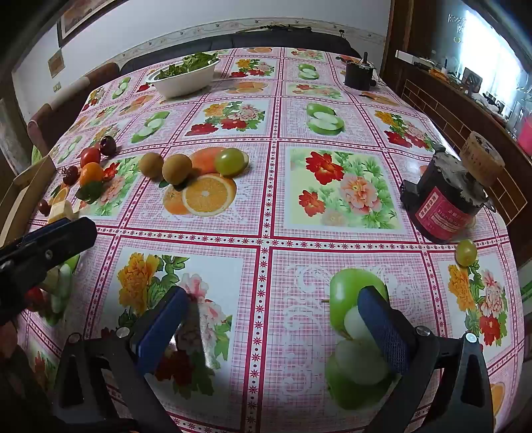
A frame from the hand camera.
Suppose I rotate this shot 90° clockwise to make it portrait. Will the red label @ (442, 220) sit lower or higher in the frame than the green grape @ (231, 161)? Lower
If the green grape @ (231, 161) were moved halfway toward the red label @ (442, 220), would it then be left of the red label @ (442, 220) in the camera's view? Yes
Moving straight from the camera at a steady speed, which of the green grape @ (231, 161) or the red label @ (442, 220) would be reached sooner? The red label
